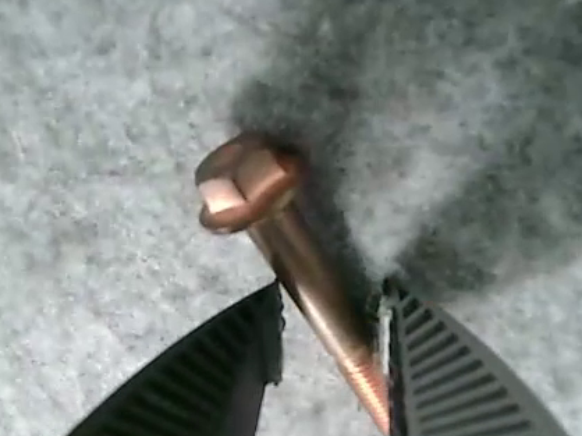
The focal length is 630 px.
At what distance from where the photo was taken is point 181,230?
125 mm

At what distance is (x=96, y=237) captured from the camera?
0.437ft

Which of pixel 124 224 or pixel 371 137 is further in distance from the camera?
pixel 124 224

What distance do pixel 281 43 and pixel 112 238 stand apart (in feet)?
0.192

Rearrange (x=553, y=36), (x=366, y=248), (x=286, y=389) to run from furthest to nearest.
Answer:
1. (x=286, y=389)
2. (x=366, y=248)
3. (x=553, y=36)

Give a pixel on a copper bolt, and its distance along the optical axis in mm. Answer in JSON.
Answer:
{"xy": [279, 233], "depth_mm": 110}

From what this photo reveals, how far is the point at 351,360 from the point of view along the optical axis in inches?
4.67

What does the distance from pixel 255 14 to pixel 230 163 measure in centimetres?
2.4

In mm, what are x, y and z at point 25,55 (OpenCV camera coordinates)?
(-48, -30, 115)

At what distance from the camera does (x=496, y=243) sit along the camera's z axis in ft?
0.339

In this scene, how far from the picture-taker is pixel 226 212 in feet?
0.338

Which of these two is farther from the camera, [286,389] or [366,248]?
[286,389]

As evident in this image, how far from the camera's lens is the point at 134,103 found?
0.113 metres

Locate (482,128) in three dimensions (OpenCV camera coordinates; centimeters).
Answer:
(2.9, -1.3, 9.5)

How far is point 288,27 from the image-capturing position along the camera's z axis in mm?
96

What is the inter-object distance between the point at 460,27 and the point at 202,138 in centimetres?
4.8

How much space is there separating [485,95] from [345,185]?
1.08 inches

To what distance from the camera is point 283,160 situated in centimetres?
10.2
